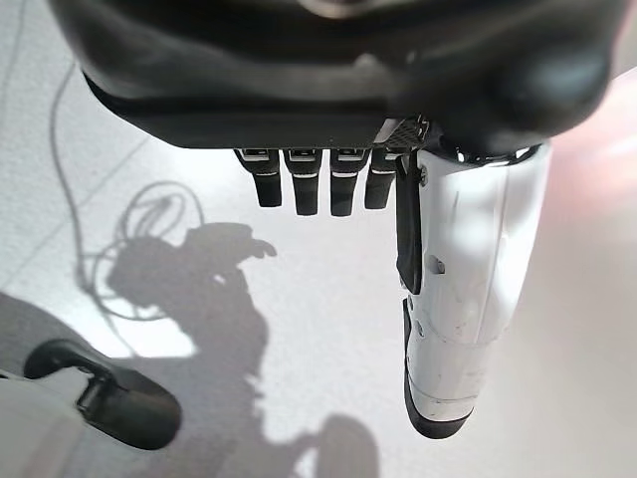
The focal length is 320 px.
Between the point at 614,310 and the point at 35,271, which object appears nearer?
the point at 35,271

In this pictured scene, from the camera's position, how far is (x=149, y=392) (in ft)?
1.078

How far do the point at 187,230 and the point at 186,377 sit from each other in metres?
0.162

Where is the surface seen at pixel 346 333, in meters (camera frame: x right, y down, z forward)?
(0.027, 0.139, 0.454)

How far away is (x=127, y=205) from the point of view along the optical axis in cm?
35.7

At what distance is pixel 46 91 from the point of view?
0.344 meters

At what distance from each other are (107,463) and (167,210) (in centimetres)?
25.4

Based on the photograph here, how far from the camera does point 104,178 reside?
352mm

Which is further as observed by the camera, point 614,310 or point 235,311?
point 614,310

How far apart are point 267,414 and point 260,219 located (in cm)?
23.6

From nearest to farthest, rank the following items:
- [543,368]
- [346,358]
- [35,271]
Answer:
[35,271], [346,358], [543,368]

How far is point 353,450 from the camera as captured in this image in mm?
420

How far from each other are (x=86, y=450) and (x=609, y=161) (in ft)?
4.117

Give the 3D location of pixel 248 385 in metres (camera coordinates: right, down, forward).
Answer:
(-0.092, 0.176, 0.376)

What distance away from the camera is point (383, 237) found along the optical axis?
52.3cm

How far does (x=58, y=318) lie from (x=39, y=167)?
5.99 inches

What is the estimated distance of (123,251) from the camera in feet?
1.136

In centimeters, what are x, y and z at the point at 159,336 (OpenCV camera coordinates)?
(-17.8, 10.9, 34.4)

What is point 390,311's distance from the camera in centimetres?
50.0

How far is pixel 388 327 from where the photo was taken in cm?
49.1

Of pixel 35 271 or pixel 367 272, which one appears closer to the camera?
pixel 35 271

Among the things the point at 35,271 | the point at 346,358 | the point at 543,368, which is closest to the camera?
the point at 35,271

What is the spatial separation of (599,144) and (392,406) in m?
0.904
